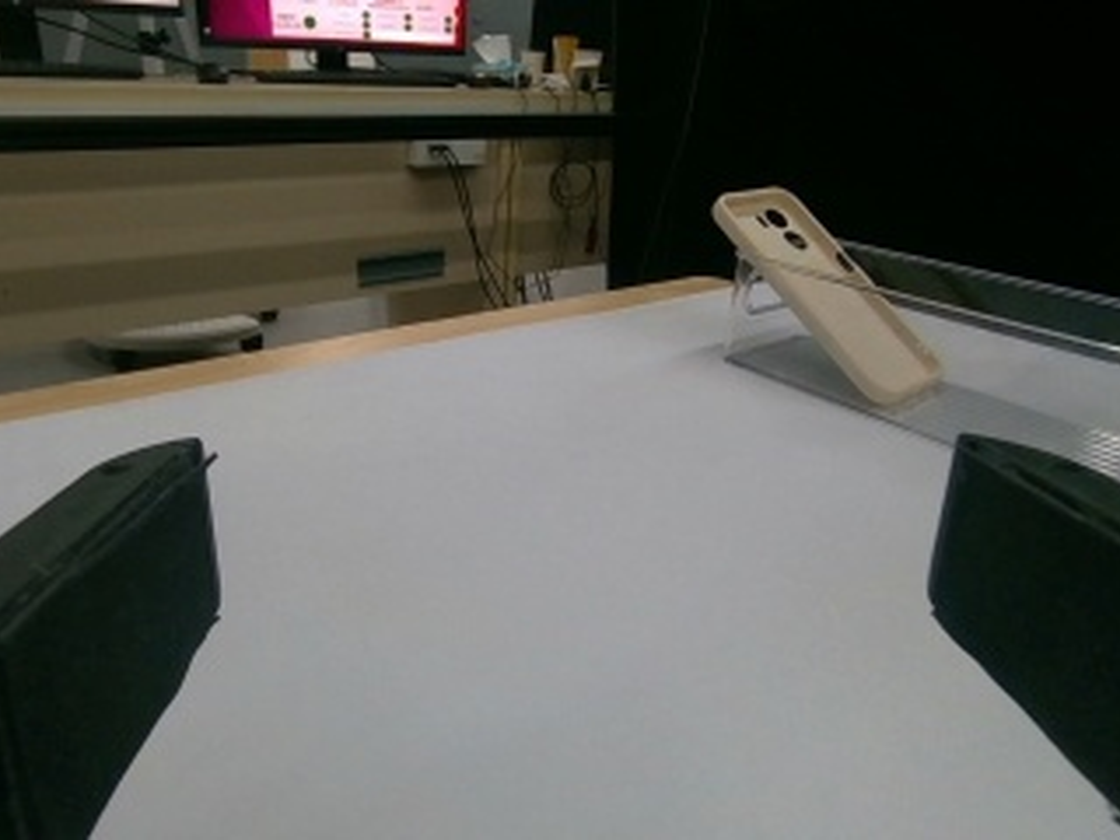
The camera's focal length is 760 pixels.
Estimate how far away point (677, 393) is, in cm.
45.8
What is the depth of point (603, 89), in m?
1.688
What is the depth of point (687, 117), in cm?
144.0
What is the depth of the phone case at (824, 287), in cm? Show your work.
Real span ~ 17.0 cm
Edge pixels: (744, 194), (915, 393)
Apparent span = sqrt((915 - 744)**2 + (393 - 194)**2) = 262 px
Distance = focal length * real span / apparent span = 760 * 17.0 / 262 = 49.3 cm
